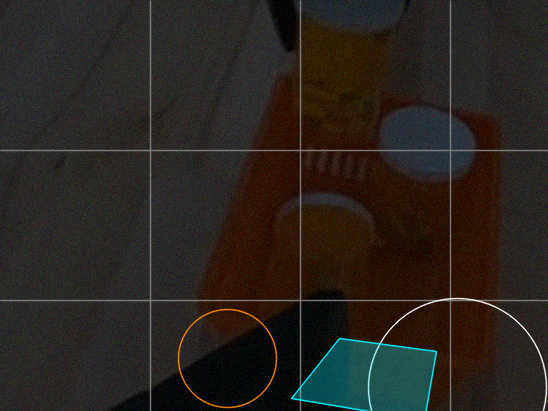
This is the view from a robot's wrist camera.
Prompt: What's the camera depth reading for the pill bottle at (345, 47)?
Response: 333 mm

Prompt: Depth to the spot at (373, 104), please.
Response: 368 mm

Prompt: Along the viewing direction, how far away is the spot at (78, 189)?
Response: 436 mm

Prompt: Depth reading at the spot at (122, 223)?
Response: 424 mm

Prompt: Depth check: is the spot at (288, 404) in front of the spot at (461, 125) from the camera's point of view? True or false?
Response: true

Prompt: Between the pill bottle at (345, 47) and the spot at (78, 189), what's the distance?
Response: 166 mm

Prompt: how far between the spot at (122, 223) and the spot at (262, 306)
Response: 82 mm

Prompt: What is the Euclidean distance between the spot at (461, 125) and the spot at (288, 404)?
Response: 321 mm

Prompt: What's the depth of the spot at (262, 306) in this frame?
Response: 389 mm

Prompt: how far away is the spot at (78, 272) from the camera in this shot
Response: 403 mm

